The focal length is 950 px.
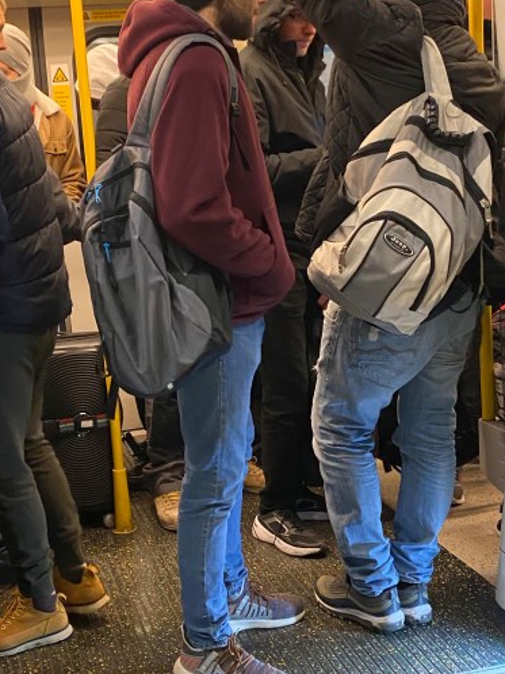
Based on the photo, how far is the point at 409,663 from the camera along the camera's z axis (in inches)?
104

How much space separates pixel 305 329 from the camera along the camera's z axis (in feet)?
12.0

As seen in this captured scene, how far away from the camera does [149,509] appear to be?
150 inches

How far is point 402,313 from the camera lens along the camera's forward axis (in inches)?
97.8

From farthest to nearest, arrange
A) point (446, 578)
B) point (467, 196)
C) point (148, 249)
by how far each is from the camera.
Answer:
point (446, 578), point (467, 196), point (148, 249)

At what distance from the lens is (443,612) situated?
293cm

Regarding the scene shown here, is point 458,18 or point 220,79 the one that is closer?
point 220,79

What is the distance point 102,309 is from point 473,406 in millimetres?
1959

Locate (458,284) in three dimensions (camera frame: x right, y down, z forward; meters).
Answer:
(0.56, -0.14, 2.65)

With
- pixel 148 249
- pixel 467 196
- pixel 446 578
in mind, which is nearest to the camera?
pixel 148 249

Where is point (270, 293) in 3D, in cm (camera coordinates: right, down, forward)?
(4, -11, 237)

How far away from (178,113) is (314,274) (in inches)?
26.1

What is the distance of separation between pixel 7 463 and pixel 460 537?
177cm

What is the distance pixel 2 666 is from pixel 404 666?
1.12 m

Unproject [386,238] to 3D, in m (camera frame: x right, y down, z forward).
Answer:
(0.34, -0.25, 2.44)

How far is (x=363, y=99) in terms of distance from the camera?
8.62 feet

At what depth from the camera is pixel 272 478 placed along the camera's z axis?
3.52m

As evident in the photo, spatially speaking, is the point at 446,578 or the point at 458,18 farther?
the point at 446,578

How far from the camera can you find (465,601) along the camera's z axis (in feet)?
9.81

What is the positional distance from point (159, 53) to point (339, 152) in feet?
2.37

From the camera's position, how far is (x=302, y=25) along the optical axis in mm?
3385

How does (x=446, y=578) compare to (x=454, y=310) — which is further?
(x=446, y=578)

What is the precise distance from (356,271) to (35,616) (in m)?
1.38
